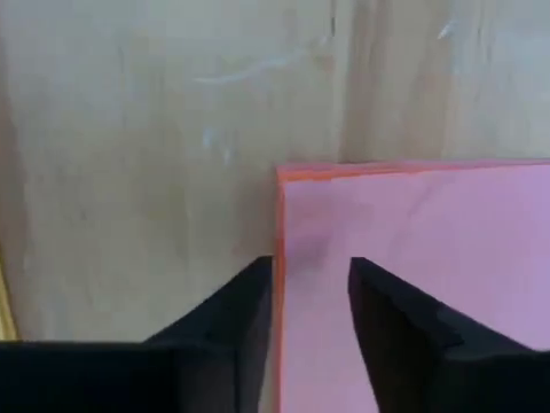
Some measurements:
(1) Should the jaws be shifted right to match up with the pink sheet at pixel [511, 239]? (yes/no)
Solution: yes
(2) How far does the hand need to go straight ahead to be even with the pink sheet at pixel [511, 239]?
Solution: ~3.0 centimeters
